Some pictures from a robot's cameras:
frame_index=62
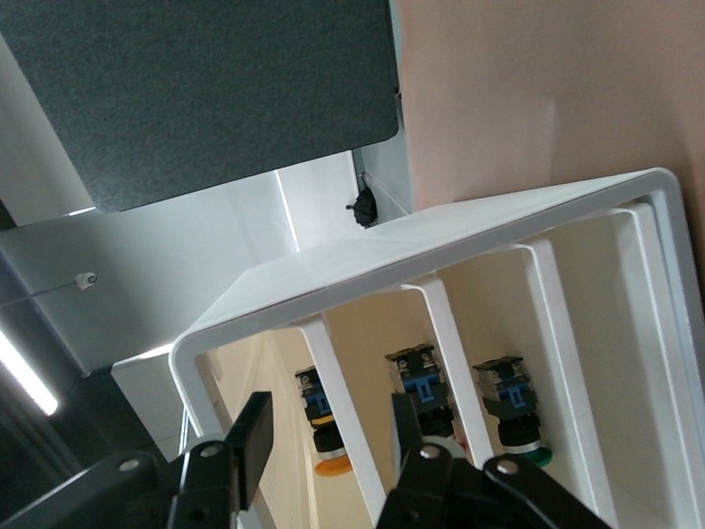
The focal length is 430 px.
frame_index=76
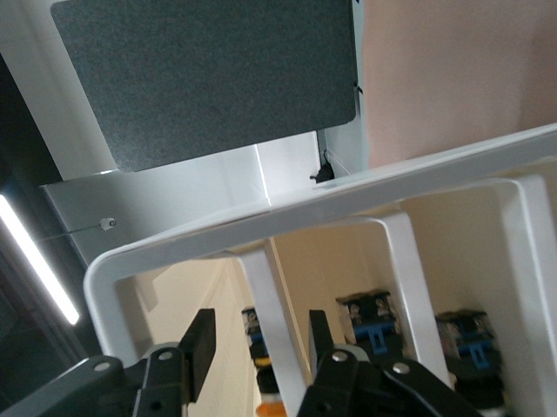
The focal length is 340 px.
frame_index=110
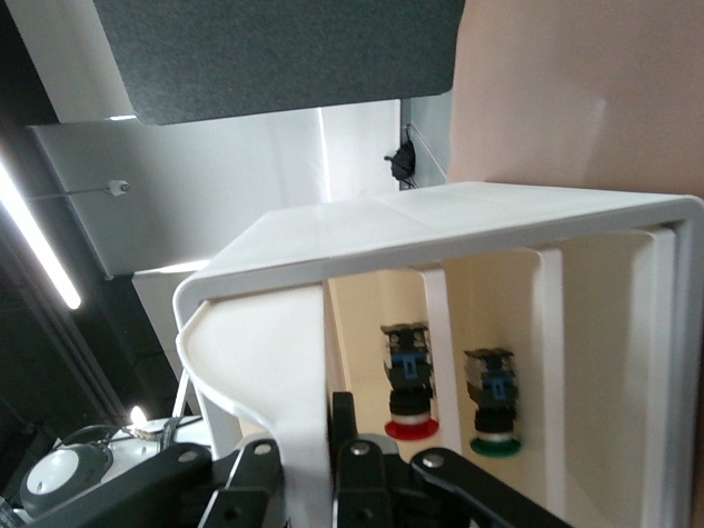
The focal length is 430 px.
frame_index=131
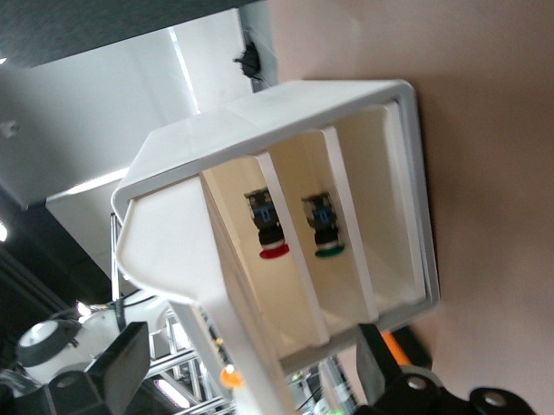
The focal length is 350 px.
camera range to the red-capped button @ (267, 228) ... 39.7 cm.
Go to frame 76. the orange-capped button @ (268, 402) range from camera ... 22.8 cm.
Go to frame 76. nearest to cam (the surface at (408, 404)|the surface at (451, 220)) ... The surface at (408, 404).
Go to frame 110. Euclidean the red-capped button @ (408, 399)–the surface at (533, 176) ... 26.7 cm.
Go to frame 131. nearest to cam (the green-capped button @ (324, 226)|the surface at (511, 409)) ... The surface at (511, 409).
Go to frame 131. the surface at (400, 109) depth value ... 33.6 cm.
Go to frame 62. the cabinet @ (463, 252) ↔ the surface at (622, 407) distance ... 20.4 cm.
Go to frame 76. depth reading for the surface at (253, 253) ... 14.7 cm.
